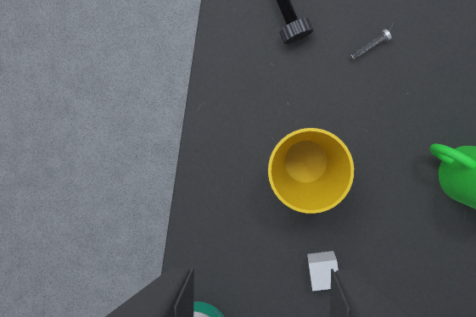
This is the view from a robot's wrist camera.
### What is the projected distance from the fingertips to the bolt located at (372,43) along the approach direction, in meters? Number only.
0.355

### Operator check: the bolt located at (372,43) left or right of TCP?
right

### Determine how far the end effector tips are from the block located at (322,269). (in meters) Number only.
0.354

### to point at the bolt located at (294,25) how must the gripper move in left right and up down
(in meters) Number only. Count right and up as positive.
[0.034, 0.152]

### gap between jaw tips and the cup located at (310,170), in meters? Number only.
0.362

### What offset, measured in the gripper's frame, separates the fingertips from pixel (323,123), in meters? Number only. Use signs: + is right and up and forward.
[0.074, 0.037, 0.363]

